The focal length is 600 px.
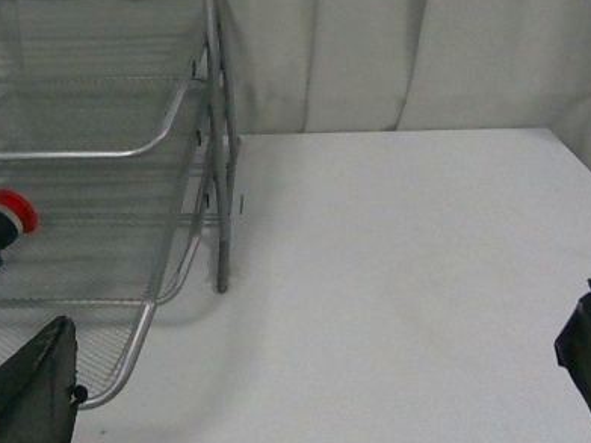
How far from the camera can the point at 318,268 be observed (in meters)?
0.530

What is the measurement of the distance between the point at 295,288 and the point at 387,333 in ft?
0.280

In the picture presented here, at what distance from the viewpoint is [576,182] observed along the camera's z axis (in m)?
0.655

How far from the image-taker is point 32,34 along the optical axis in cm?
62.2

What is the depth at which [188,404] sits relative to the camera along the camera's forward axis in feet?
1.339

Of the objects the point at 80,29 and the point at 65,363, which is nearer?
the point at 65,363

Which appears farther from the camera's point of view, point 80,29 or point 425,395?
point 80,29

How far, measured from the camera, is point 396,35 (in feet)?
2.197

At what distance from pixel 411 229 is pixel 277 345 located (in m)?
0.196

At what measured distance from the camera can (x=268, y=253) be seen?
1.788 ft

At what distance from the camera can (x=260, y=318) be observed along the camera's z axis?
1.569 feet

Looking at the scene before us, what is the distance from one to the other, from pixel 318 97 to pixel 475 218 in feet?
0.770

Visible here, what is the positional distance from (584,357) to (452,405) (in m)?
0.334

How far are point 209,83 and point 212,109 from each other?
2.1cm

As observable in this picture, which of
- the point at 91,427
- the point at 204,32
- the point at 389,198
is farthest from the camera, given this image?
the point at 389,198

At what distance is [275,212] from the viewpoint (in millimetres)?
596

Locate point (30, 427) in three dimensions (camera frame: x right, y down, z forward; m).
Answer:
(-0.036, 0.028, 0.081)

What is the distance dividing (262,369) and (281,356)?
1.9cm

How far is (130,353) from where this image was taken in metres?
0.304

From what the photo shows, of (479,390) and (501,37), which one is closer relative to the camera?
(479,390)

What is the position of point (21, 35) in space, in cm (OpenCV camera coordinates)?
(-29.8, -20.2, 62.2)

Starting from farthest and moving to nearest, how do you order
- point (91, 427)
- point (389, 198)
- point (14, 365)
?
point (389, 198) > point (91, 427) > point (14, 365)

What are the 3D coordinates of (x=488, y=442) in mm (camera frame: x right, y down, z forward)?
(120, 137, 392)
